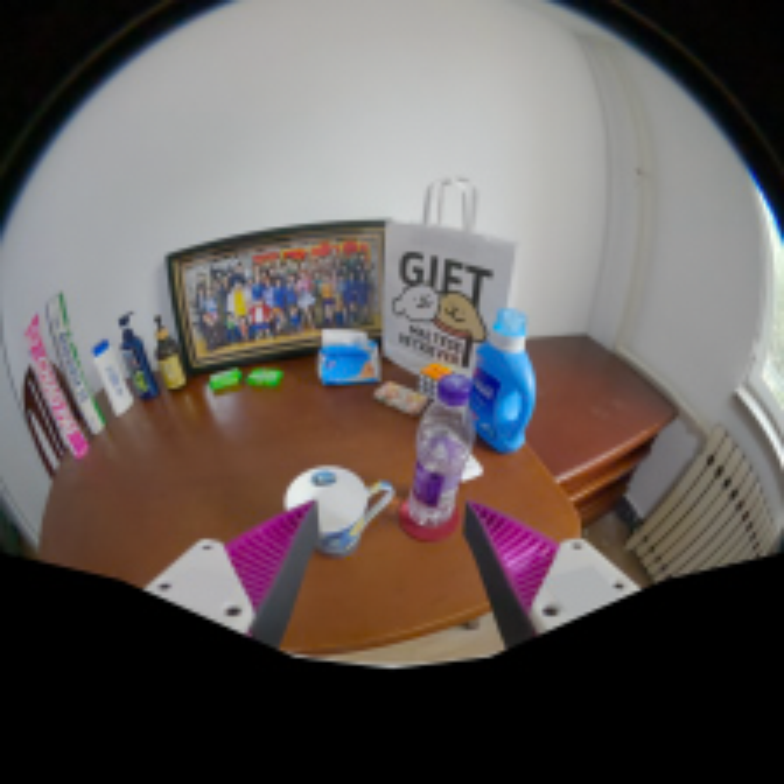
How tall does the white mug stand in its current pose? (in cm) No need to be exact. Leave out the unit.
11
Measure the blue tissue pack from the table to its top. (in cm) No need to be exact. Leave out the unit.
9
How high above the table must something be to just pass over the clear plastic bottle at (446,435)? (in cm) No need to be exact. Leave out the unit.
23
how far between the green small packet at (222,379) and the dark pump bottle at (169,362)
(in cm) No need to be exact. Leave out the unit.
15
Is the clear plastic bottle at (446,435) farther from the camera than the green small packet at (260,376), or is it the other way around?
green small packet
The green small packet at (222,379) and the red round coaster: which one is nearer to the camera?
red round coaster
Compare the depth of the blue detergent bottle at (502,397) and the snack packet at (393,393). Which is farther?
snack packet
